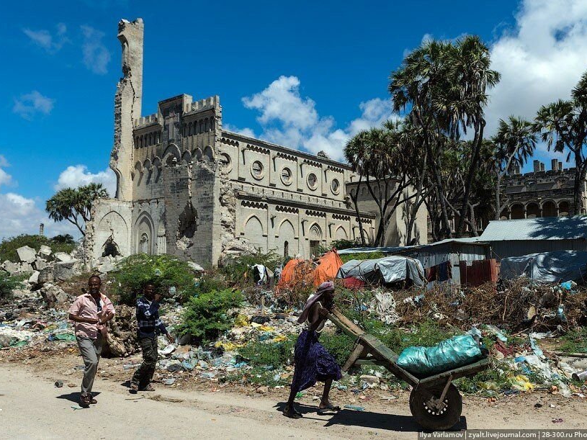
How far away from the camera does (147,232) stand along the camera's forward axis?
4083cm

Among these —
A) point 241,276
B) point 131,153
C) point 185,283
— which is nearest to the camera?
point 185,283

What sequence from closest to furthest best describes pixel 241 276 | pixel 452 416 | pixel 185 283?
1. pixel 452 416
2. pixel 185 283
3. pixel 241 276

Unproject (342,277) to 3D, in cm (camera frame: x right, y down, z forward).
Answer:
(183, 216, 1874)

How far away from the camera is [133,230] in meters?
41.6

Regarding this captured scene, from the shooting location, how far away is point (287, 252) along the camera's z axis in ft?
138

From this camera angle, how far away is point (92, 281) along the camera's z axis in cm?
709

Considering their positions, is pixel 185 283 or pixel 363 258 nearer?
pixel 185 283

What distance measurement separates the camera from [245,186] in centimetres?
4442

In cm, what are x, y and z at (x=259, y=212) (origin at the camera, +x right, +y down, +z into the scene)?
(-269, -57, 3977)

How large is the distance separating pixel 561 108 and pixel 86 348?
29.7 metres

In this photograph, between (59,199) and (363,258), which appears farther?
(59,199)

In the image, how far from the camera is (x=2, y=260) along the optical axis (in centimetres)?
3948

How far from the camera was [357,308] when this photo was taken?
13358mm

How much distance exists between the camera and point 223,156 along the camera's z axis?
4320 centimetres

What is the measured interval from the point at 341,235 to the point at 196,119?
1782 cm

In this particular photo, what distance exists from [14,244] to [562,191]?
5859 cm

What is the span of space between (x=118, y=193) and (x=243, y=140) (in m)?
11.9

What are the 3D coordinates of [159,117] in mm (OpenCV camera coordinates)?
(-11358, -8728, 42365)

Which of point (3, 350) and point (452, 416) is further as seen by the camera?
point (3, 350)

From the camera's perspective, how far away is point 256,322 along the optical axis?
13512mm

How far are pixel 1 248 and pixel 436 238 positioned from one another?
44.0 metres

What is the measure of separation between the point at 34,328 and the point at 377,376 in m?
10.9
